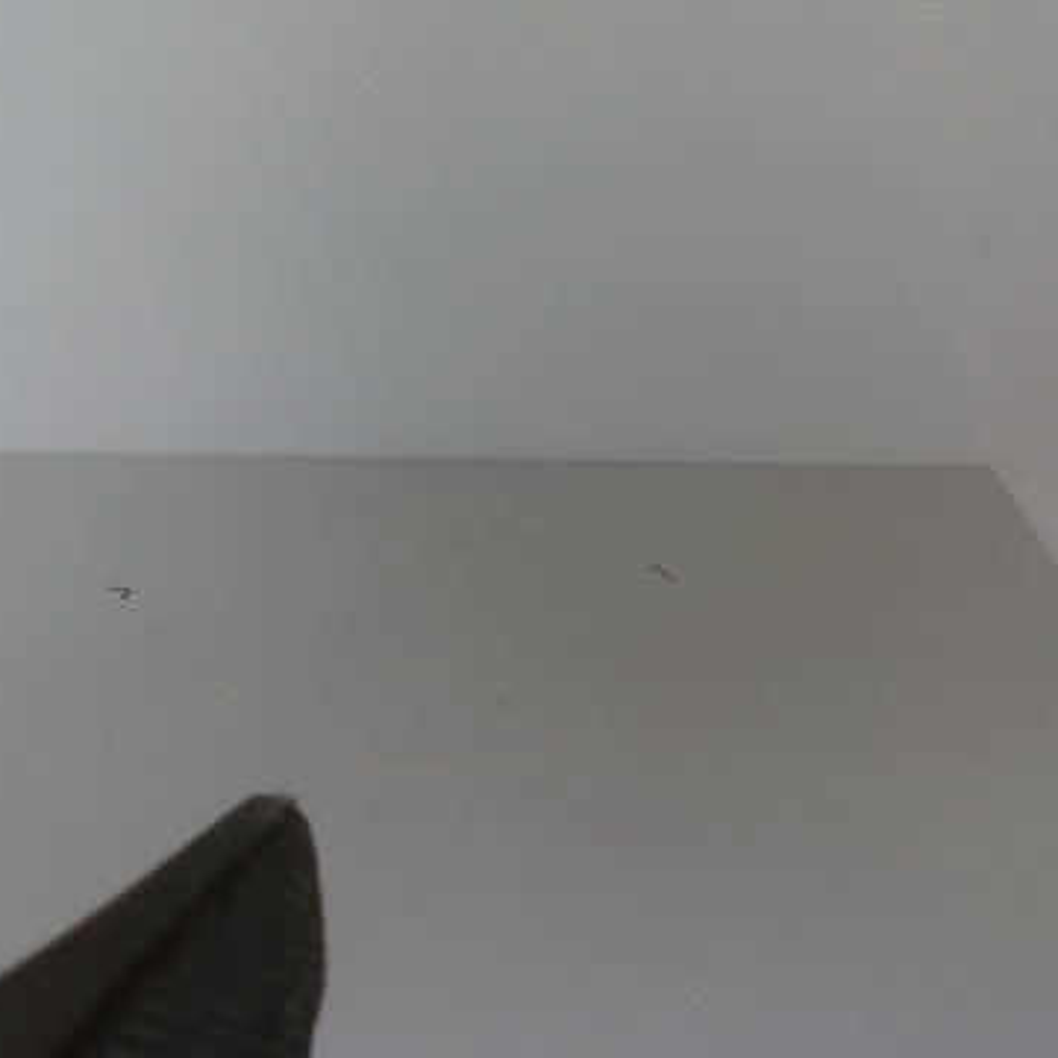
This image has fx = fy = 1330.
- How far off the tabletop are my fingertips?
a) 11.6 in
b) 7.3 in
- b
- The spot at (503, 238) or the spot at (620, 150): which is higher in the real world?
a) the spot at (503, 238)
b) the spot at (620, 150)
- b
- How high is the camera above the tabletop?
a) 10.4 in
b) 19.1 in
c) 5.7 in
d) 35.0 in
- a
